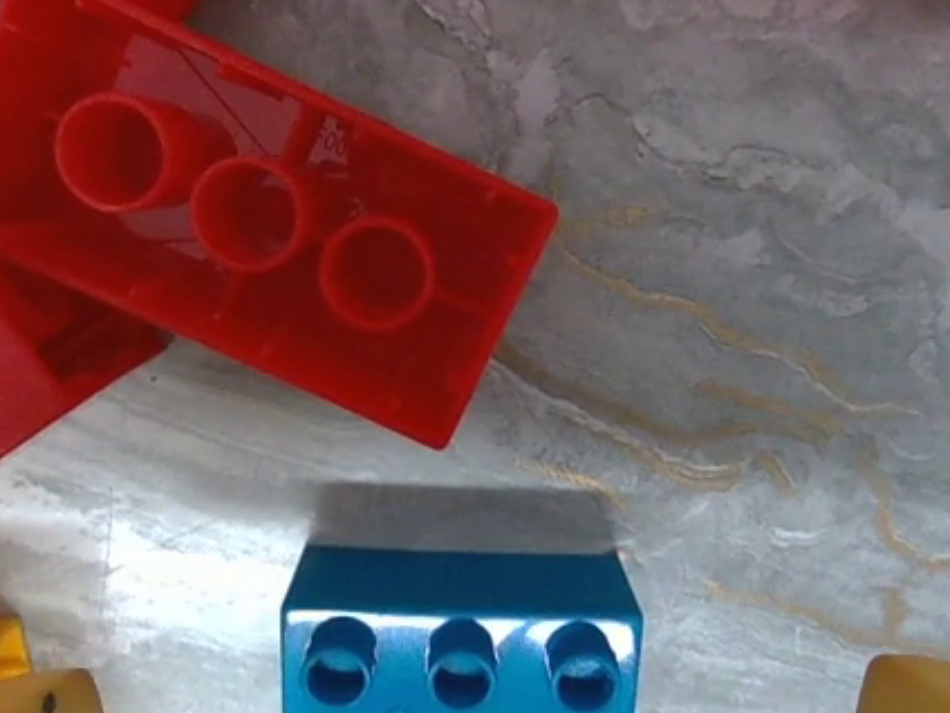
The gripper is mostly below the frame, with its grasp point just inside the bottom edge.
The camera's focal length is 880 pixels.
Along the line the hand is pointing, how far ahead of the fingertips does the blue lego lie? about 17 millimeters
Is the arm lined up on the blue lego, give or take 26 millimeters? Return a boolean. true
